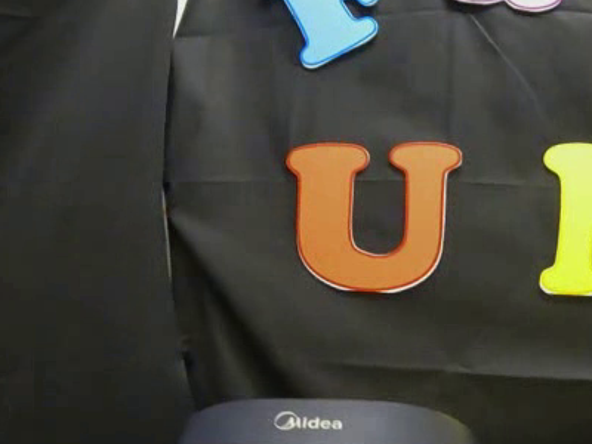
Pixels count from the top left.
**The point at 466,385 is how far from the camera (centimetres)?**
67.9 cm.

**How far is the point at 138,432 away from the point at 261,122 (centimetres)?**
71.5 cm.

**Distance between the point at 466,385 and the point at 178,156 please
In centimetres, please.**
72.9 cm.

